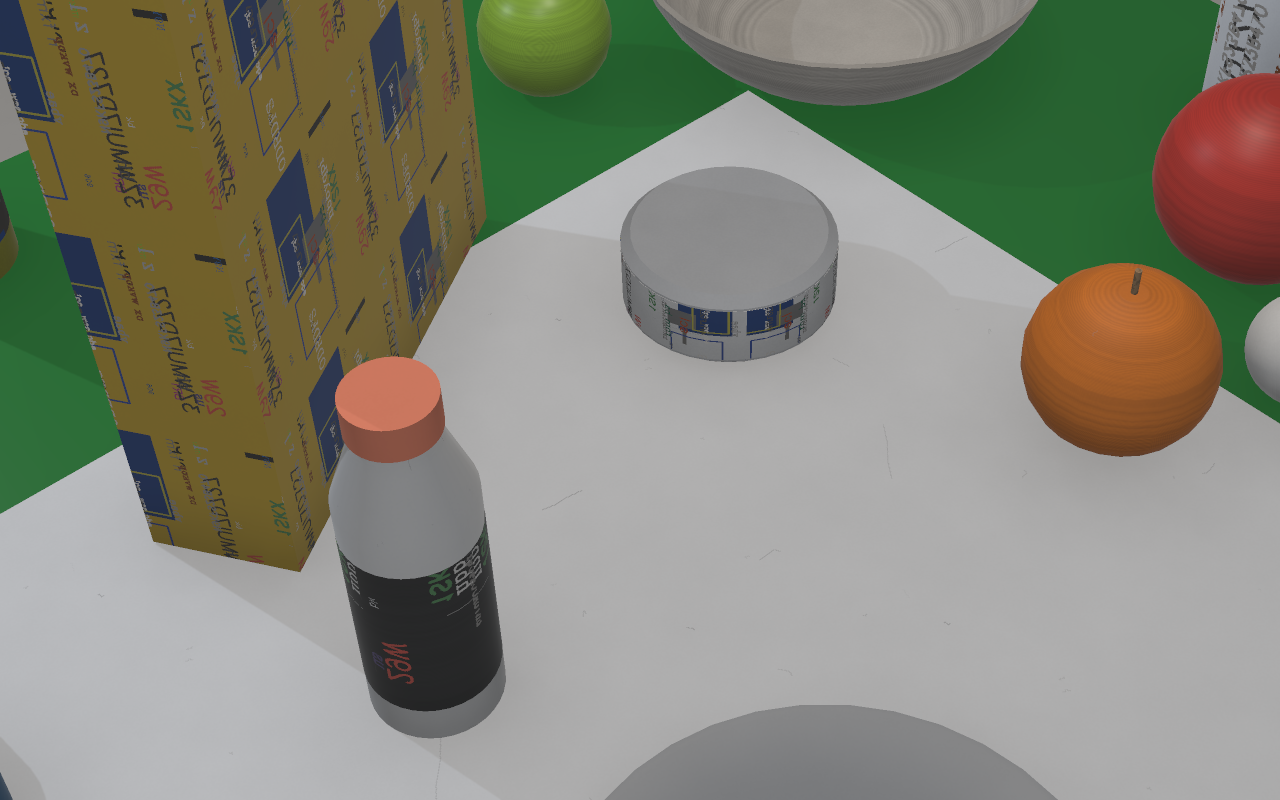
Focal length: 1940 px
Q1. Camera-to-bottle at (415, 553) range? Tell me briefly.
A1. Looks like 56.5 centimetres.

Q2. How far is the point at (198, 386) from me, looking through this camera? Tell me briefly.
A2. Approximately 62.3 centimetres.

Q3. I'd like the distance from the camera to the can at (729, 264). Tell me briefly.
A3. Maybe 73.7 centimetres.

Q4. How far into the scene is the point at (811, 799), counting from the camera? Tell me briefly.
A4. Close to 60.1 centimetres.

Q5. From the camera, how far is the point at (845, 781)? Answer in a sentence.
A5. The camera is 60.2 centimetres from the point at (845, 781).

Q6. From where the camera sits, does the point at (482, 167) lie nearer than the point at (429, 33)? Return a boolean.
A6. false

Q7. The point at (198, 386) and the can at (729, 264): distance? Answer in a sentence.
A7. It's about 21.5 centimetres.

